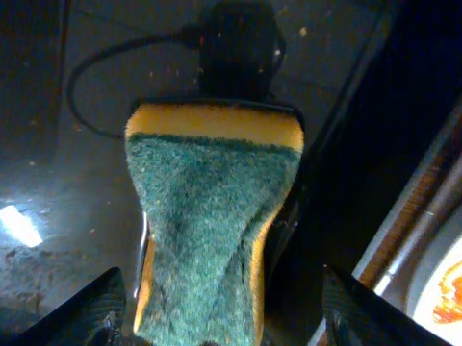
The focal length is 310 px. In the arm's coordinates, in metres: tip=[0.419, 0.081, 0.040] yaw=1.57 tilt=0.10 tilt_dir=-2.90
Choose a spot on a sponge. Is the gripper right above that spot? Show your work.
Sponge: pixel (205, 221)
Spot straight below the gripper: (224, 262)
Gap right in the image ≈ -0.006 m
Gap up in the image ≈ 0.016 m
Image right, in the arm's axes = (cos(yaw), sin(yaw)) = (cos(1.57), sin(1.57)) = (0.001, 1.000)
Image up, in the arm's axes = (-sin(yaw), cos(yaw)) = (-1.000, 0.001)
Move = gap right × image right + gap up × image up = -0.006 × (0.001, 1.000) + 0.016 × (-1.000, 0.001) = (-0.016, -0.006) m
Target = tip + move = (0.419, 0.081) + (-0.016, -0.006) = (0.403, 0.075) m
Length of the move = √((-0.016)² + (-0.006)²) = 0.017 m
Lined up (within 0.02 m)? 0.017 < 0.02, so yes
